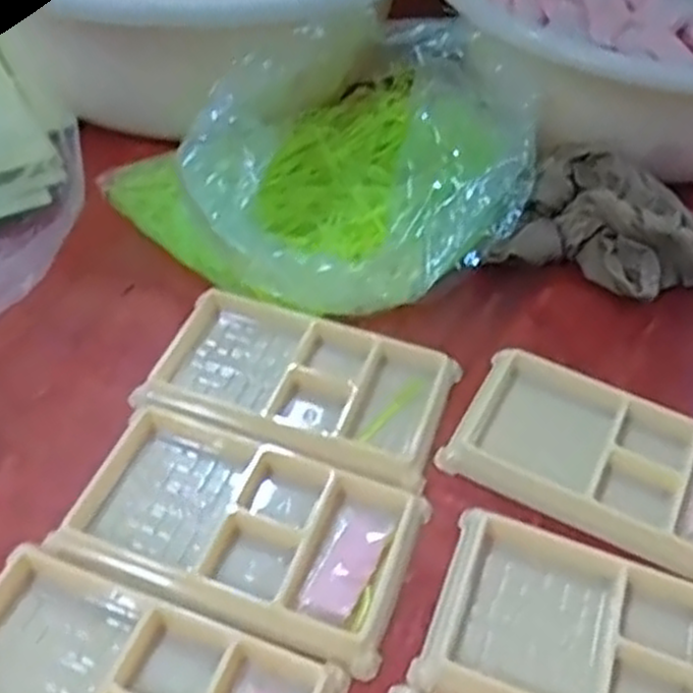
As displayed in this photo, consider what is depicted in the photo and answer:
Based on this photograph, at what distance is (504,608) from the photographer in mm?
315

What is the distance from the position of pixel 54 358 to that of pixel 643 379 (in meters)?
0.290

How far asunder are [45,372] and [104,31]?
0.215 m

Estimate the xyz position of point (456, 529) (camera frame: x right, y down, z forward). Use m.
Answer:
(0.046, 0.077, 0.336)

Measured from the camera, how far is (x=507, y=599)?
0.318 meters

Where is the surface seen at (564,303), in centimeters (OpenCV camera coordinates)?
(11.7, -2.3, 43.6)

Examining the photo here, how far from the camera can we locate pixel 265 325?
41.2cm

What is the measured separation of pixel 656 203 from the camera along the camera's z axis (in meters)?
0.443

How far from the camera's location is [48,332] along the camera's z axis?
1.330ft

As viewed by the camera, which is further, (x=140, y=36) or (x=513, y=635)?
(x=140, y=36)

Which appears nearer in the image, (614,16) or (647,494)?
(647,494)

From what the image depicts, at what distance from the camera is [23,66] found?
0.496m

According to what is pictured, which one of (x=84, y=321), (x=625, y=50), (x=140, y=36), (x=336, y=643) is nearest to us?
(x=336, y=643)

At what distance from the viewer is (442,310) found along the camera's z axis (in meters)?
0.427

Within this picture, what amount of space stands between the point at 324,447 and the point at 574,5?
0.416 metres

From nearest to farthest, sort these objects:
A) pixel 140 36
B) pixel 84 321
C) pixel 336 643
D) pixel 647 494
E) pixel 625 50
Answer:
pixel 336 643 < pixel 647 494 < pixel 84 321 < pixel 140 36 < pixel 625 50

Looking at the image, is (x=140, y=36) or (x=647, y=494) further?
(x=140, y=36)

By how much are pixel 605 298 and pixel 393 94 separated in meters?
0.184

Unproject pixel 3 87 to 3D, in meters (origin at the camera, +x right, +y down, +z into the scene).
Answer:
(-0.209, -0.158, 0.490)

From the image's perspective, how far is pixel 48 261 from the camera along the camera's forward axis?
0.428 meters

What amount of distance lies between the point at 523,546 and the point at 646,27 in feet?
1.452

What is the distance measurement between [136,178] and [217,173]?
10.7cm

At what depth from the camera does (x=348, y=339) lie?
1.314 feet
